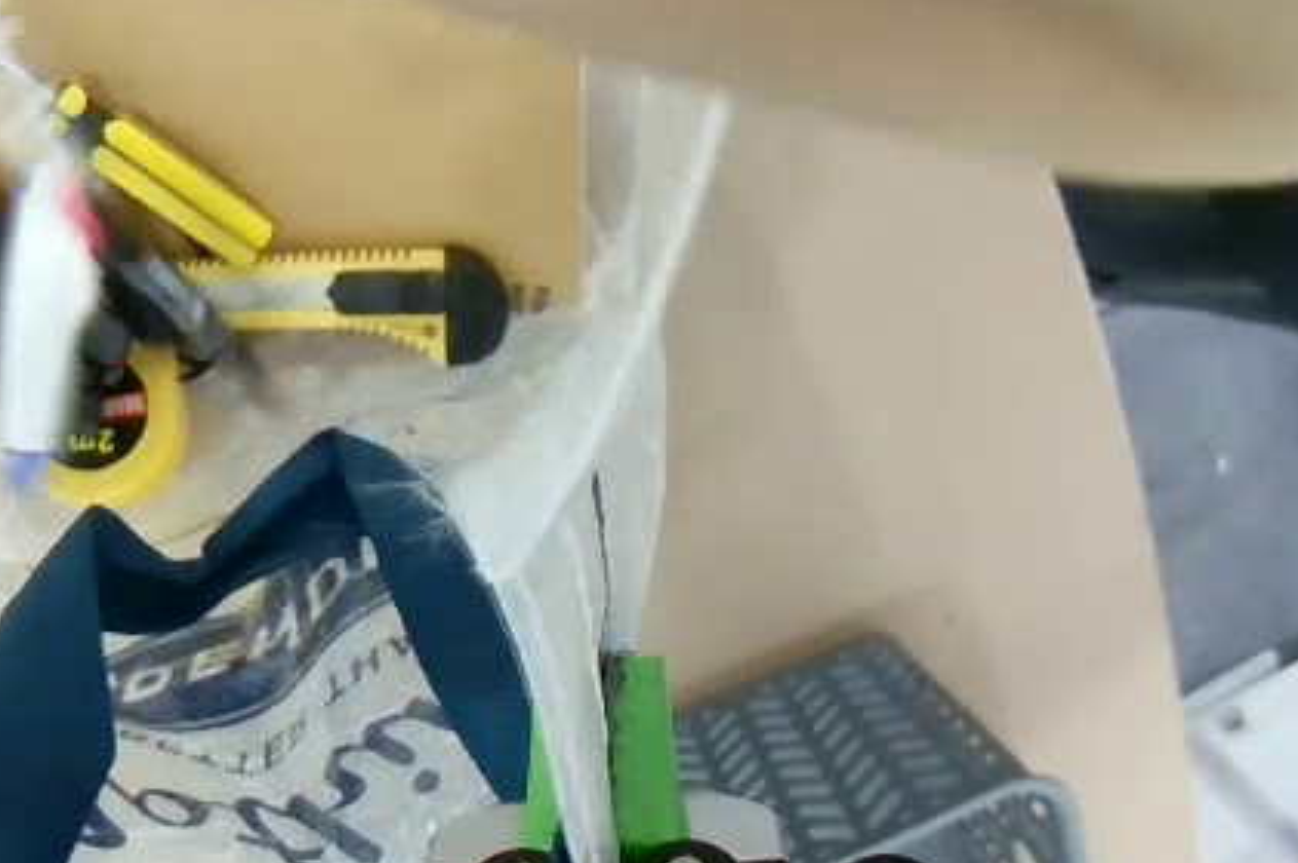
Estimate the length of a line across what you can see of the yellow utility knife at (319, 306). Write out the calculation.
True size ≈ 9.1 cm
Opposite edges: (217, 306), (507, 306)
Apparent size = 507 - 217 = 290 px
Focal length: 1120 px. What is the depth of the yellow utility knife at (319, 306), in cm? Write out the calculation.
Distance = focal length × true size / apparent size = 1120 × 9.1 / 290 = 35.1 cm
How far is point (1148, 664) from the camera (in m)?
0.448
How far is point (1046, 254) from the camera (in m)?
0.387
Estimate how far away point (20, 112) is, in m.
0.302
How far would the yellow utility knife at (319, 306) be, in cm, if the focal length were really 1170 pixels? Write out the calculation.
Distance = focal length × true size / apparent size = 1170 × 9.1 / 290 = 36.7 cm
